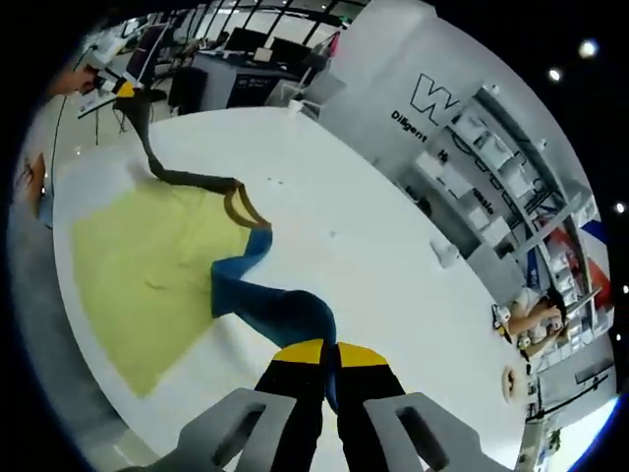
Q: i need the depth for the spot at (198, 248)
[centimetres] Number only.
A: 32.0
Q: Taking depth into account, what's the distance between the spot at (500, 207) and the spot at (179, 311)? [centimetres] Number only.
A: 296.7
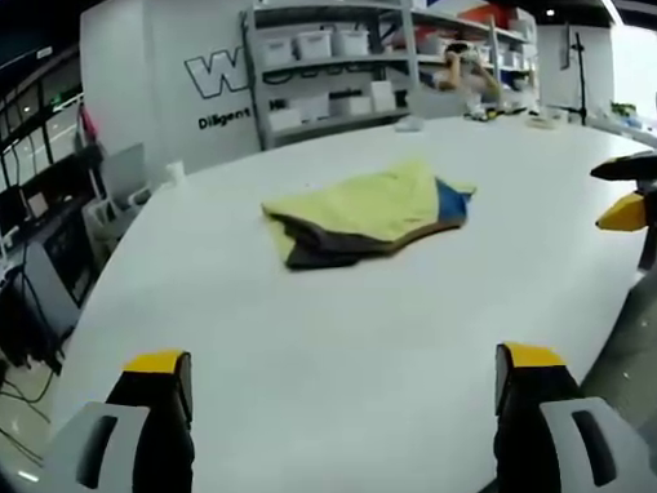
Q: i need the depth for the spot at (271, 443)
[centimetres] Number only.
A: 15.8
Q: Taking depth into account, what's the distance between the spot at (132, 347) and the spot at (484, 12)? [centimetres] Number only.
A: 537.7
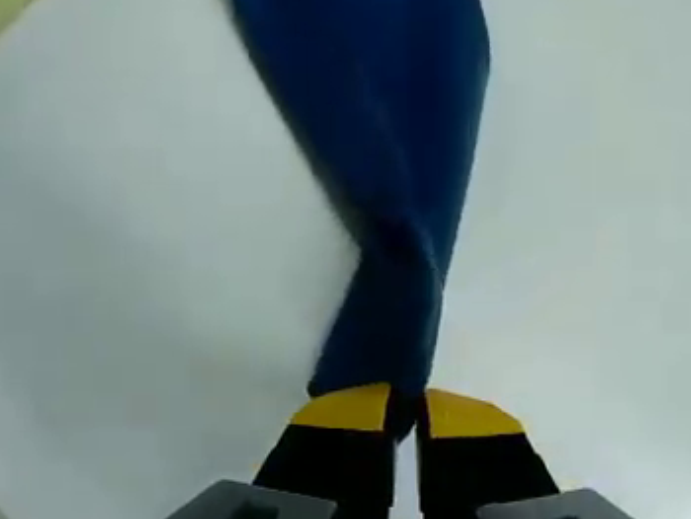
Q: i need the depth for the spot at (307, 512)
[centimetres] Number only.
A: 6.2
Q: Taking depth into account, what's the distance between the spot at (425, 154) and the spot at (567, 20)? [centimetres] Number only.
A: 12.5
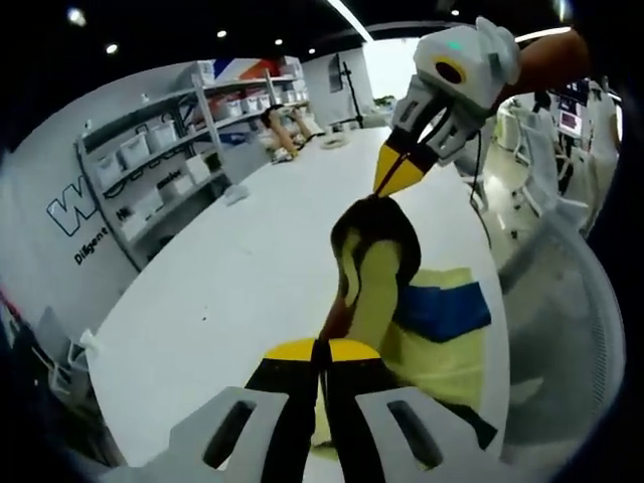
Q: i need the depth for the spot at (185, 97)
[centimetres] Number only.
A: 176.9
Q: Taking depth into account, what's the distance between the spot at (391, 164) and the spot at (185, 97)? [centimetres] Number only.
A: 295.1
